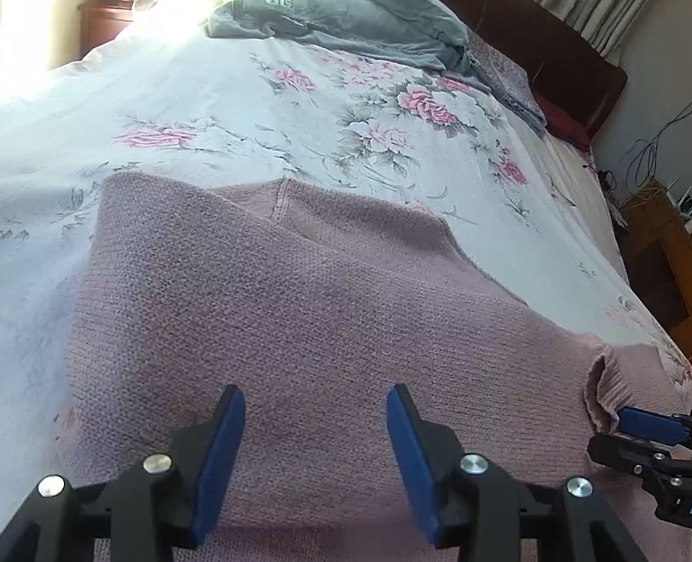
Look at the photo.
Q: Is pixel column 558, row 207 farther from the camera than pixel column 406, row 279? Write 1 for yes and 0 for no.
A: 1
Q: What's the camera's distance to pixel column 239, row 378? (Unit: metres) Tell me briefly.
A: The depth at pixel column 239, row 378 is 0.136m.
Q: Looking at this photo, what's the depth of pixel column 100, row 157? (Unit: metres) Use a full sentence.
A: The camera sees pixel column 100, row 157 at a depth of 0.267m.
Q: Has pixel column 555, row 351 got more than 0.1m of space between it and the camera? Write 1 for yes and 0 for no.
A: 1
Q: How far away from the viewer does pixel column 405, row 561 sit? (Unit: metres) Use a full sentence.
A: The range from the camera to pixel column 405, row 561 is 0.135m.
